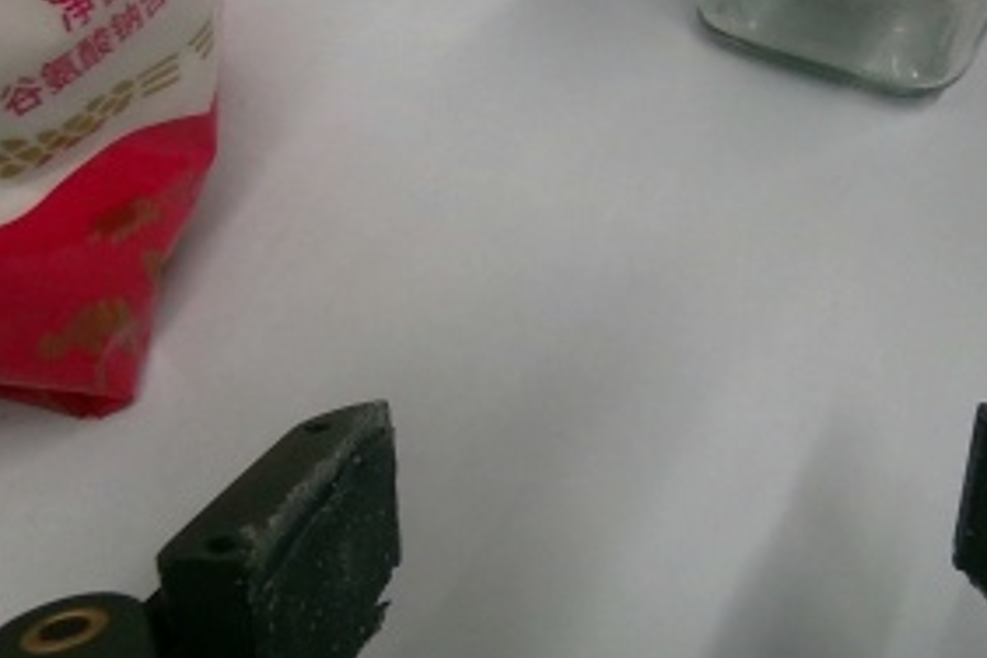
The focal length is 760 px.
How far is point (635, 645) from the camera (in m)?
0.118
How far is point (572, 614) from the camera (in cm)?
12.0
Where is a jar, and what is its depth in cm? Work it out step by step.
Location: (862, 22)
Endpoints: (726, 36), (981, 36)
Size in the image = 981 - 726 = 255 px
True size ≈ 6.6 cm
Distance from the camera = focal length * true size / size in the image = 760 * 6.6 / 255 = 19.7 cm
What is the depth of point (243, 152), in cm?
16.5
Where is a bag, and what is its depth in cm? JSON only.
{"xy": [36, 173], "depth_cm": 10.2}
